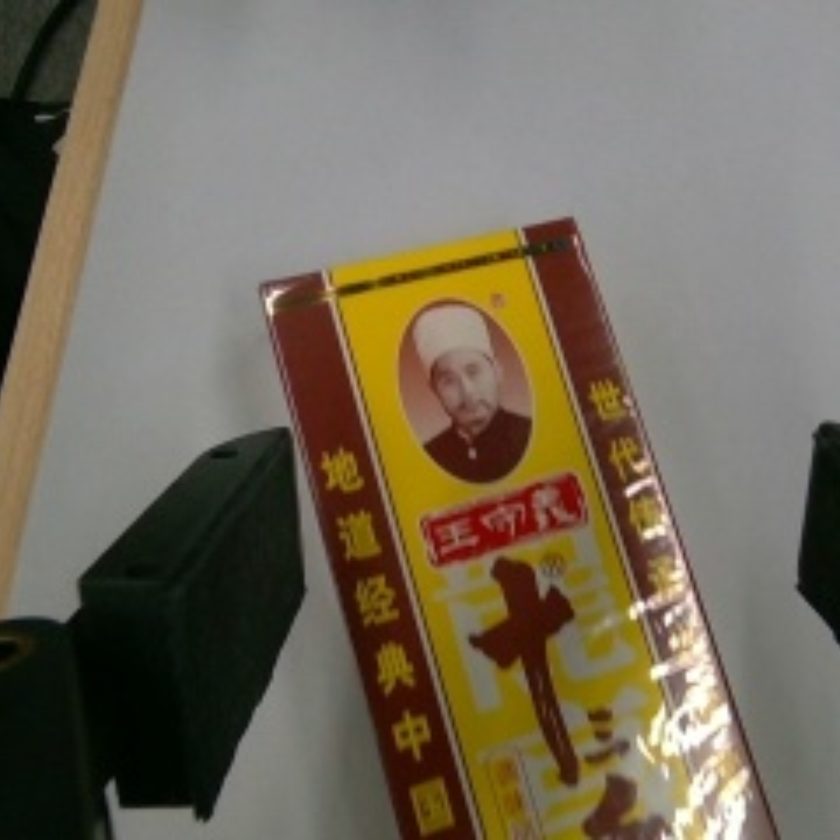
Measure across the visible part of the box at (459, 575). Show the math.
Physical size ≈ 5.8 cm
Edge pixels: (344, 606), (669, 520)
Size in pixels = √((669 − 344)² + (606 − 520)²) = 336 px
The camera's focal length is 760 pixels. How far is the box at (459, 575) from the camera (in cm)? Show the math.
Distance from the camera = focal length × physical size / size in pixels = 760 × 5.8 / 336 = 13.1 cm
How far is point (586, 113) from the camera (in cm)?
17.7
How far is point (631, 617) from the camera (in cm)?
13.0
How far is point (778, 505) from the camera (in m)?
0.165
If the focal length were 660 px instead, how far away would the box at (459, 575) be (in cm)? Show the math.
Distance from the camera = focal length × physical size / size in pixels = 660 × 5.8 / 336 = 11.4 cm
